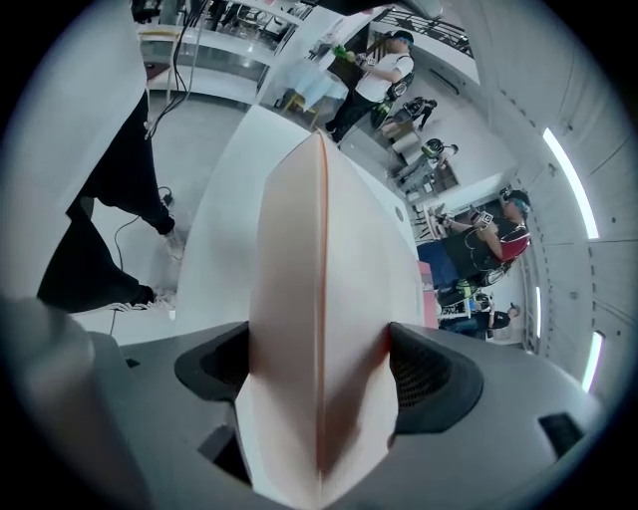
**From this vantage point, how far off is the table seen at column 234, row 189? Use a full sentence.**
From the viewpoint of this photo, the table seen at column 234, row 189 is 17.4 cm away.

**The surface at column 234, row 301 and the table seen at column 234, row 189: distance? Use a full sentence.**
In the real scene, the surface at column 234, row 301 and the table seen at column 234, row 189 are separated by 13.9 cm, point to point.

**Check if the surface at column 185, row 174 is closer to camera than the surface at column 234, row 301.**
No.

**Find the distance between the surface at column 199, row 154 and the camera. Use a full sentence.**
As far as I can tell, the surface at column 199, row 154 is 83.6 cm from the camera.

